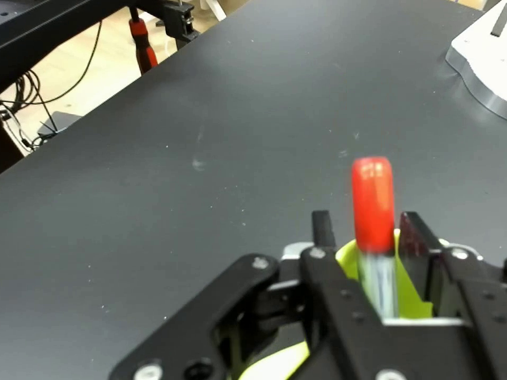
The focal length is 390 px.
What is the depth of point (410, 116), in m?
0.390
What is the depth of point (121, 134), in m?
0.342
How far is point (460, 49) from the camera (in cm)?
43.5
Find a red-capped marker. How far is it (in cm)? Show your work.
Location: (372, 170)
Opposite edges: (356, 238), (393, 236)
Size in the image = √((393 − 356)² + (238 − 236)²) = 37 px
True size ≈ 1.6 cm
Distance from the camera = focal length × true size / size in the image = 390 × 1.6 / 37 = 16.9 cm
